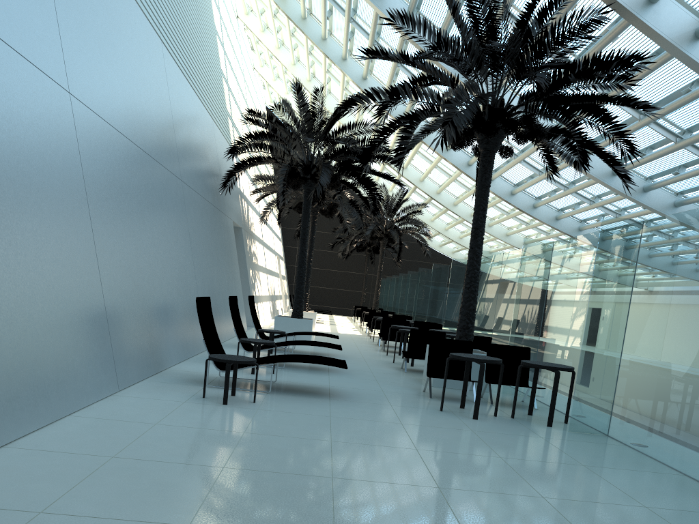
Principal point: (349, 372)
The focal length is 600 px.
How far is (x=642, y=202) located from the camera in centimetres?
1592

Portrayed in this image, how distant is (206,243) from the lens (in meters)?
13.1

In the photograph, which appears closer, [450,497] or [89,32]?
[450,497]

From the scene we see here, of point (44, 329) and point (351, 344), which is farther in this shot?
point (351, 344)

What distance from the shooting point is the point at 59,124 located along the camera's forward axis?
6.05m

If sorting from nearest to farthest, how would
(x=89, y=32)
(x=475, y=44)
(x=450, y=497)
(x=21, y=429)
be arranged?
(x=450, y=497) → (x=21, y=429) → (x=89, y=32) → (x=475, y=44)

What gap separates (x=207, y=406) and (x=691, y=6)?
9904 mm

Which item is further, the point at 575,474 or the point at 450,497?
the point at 575,474

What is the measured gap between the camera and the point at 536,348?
10.1 metres

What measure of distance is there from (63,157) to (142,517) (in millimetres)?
4372

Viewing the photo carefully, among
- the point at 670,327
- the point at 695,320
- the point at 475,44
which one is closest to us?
the point at 695,320

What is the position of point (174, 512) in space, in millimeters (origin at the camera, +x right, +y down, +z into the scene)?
(-1035, 828, 3517)

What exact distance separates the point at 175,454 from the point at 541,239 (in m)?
24.1

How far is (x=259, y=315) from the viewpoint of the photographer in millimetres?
21468

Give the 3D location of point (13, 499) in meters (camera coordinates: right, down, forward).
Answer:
(-1.95, 0.74, 3.45)

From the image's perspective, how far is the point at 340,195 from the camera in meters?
18.2

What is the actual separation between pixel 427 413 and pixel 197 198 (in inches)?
311

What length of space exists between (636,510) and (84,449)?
13.9ft

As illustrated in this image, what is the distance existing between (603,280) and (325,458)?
4329mm

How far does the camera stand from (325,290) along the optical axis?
40488mm

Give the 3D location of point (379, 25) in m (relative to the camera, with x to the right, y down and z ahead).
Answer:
(0.89, -10.20, 17.49)

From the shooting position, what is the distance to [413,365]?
13.0m

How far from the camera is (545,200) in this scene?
67.7 ft
